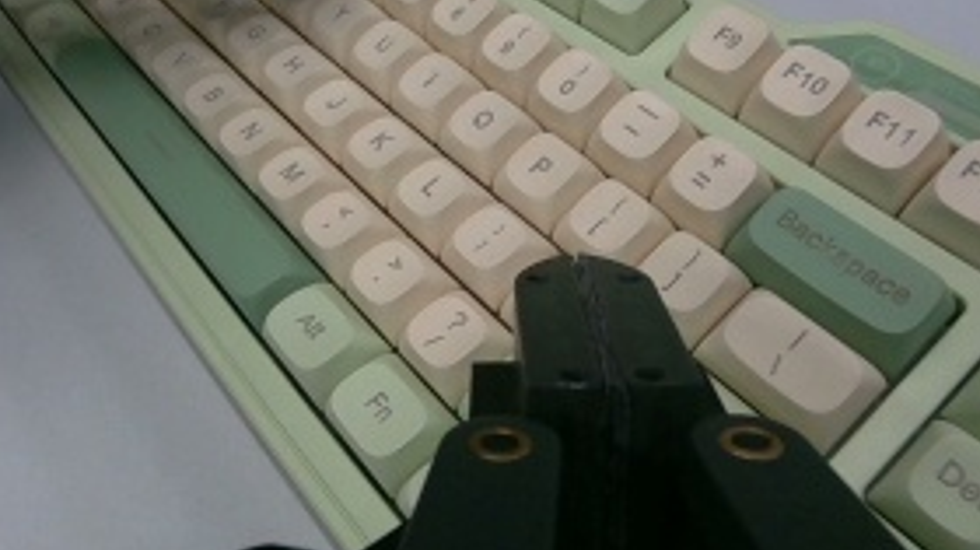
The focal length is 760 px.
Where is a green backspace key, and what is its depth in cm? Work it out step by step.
Position in the image: (841, 278)
Edges: (758, 210), (930, 342)
Size in the image = sqrt((930 - 758)^2 + (342 - 210)^2) = 217 px
Actual size: about 3.6 cm
Distance = focal length * actual size / size in the image = 760 * 3.6 / 217 = 12.6 cm
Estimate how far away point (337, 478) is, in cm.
13.8
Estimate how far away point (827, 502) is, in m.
0.06
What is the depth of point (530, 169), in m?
0.16
